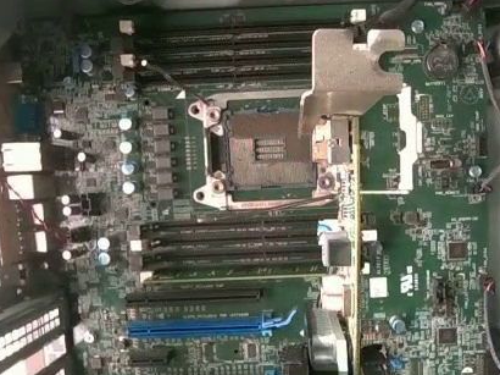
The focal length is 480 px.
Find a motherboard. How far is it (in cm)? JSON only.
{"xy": [216, 222], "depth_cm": 31.6}
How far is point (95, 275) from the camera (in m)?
0.323
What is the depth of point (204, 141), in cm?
31.4
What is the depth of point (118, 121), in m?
0.313
